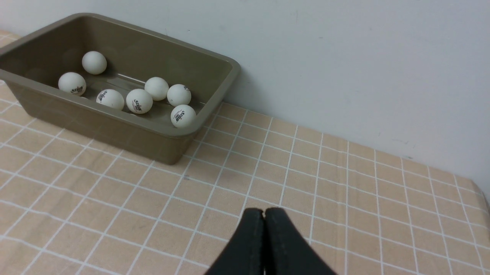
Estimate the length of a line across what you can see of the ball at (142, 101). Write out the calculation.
Actual span ~ 4.0 cm
Opposite edges: (126, 101), (152, 101)
Span in pixels = 152 - 126 = 26 px
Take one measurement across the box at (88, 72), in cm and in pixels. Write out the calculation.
Actual span ~ 30.6 cm
Opposite edges: (8, 45), (210, 115)
Span in pixels = sqrt((210 - 8)**2 + (115 - 45)**2) = 214 px
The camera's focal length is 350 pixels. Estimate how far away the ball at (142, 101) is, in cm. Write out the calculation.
Depth = focal length * actual span / span in pixels = 350 * 4.0 / 26 = 53.8 cm
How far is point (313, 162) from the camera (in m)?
0.56
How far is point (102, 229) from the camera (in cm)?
40.6
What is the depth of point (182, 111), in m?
0.54
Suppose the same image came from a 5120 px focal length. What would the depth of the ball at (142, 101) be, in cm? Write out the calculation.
Depth = focal length * actual span / span in pixels = 5120 * 4.0 / 26 = 787.7 cm
